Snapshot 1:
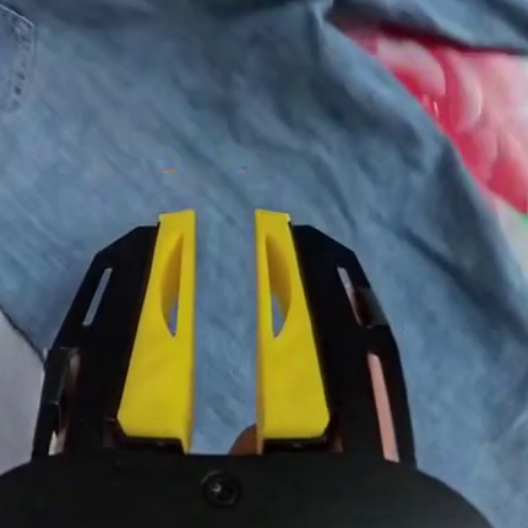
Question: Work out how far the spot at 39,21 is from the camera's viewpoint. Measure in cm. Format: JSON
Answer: {"value_cm": 15.9}

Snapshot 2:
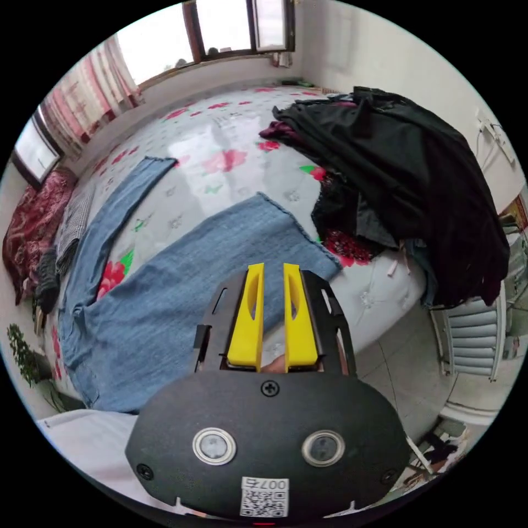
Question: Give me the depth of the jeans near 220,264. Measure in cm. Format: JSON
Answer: {"value_cm": 30.6}

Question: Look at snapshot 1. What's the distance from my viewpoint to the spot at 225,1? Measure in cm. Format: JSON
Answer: {"value_cm": 15.8}

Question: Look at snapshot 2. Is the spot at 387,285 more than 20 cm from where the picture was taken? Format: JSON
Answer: {"value": true}

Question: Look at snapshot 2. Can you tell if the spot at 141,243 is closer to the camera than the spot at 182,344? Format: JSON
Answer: {"value": false}

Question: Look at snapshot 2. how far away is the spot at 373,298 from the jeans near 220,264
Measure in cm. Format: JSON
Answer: {"value_cm": 32.3}

